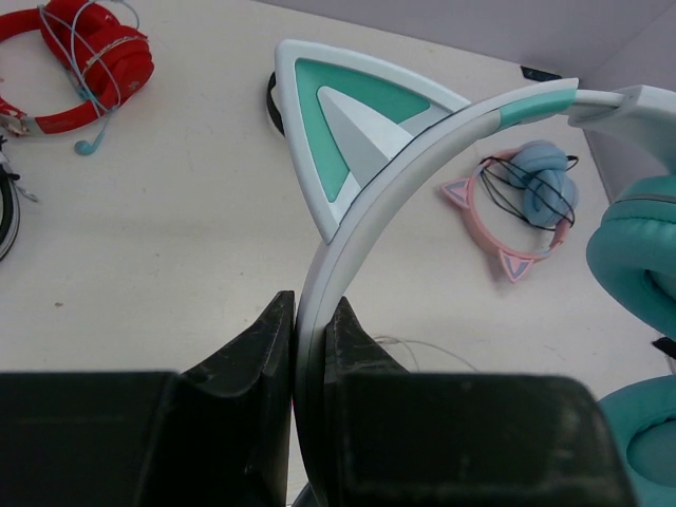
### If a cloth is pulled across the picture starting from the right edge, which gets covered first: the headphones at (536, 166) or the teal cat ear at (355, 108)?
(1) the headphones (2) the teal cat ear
1

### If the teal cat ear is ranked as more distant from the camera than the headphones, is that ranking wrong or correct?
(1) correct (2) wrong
2

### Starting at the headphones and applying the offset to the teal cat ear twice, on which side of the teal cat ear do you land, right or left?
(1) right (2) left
2

